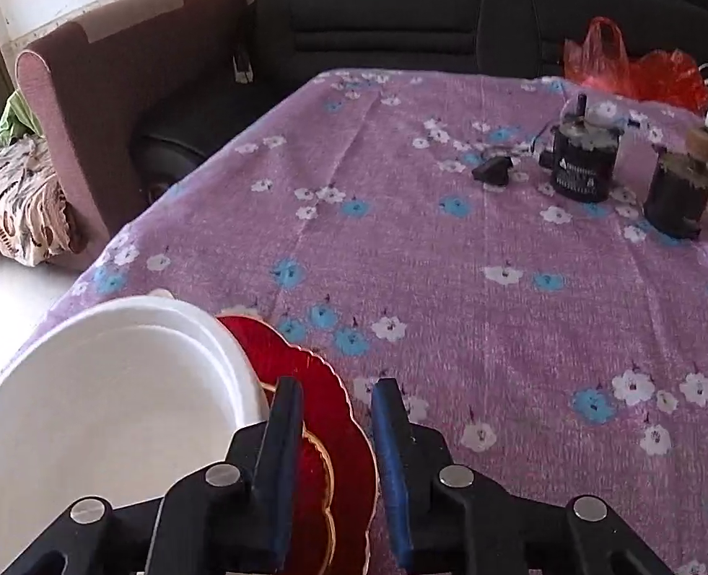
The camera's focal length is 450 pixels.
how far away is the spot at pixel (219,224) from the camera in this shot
approximately 36.4 cm
